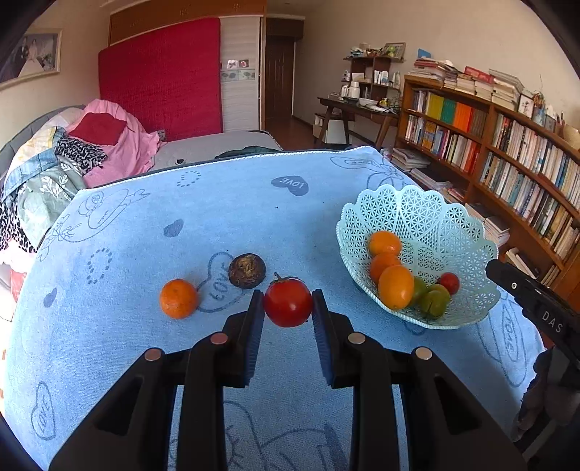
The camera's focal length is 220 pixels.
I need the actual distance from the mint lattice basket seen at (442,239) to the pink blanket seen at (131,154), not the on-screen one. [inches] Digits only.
68.4

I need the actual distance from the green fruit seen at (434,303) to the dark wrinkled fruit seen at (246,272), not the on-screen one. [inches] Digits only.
7.5

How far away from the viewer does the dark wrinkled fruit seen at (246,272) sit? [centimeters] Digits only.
22.3

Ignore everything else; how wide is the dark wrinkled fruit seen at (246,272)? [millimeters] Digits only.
39

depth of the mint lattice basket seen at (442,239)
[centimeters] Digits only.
26.5

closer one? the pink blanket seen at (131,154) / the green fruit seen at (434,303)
green fruit

